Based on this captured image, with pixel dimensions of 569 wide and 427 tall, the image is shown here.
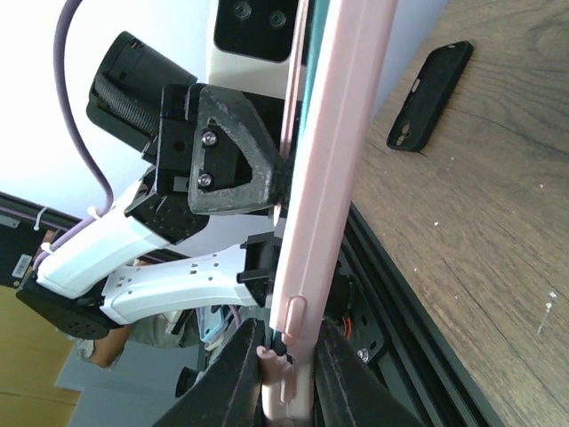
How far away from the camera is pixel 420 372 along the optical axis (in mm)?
326

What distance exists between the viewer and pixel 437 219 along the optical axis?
1.243 feet

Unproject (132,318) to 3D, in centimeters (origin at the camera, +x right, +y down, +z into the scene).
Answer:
(-18.9, 13.2, 43.4)

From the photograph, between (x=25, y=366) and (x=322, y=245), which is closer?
(x=322, y=245)

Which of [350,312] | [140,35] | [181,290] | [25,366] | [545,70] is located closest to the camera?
[545,70]

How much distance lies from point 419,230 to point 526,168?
125mm

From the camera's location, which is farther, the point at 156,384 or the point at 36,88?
the point at 156,384

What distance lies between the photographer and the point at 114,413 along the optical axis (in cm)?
271.2

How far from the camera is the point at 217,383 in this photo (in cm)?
6.1

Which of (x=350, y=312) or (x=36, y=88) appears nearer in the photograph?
(x=350, y=312)

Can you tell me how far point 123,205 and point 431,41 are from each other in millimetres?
495

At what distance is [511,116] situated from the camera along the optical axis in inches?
13.39

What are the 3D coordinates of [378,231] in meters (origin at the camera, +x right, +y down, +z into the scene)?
(0.128, 0.025, 0.466)

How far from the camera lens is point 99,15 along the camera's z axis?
530 mm

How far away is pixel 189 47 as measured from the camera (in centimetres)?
56.8

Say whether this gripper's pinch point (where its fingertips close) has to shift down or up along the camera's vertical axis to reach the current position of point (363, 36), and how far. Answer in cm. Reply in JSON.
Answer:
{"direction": "up", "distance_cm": 6.8}

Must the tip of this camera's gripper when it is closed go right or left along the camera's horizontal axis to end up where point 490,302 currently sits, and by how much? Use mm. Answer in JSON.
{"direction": "right", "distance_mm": 174}

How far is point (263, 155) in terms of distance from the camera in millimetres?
130

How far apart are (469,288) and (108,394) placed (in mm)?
3225

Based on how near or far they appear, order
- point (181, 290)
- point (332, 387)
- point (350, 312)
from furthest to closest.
point (350, 312), point (181, 290), point (332, 387)

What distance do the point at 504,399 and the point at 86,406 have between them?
10.779 feet

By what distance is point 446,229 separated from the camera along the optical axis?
14.25 inches

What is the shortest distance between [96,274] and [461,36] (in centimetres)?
54.8

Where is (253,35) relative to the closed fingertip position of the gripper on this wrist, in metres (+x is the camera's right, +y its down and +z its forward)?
(-0.016, -0.125, 0.081)

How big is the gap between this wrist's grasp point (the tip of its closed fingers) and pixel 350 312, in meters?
0.36

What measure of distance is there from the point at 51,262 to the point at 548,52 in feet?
1.83

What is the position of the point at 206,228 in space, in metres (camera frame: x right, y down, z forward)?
(-0.160, 0.031, 0.731)
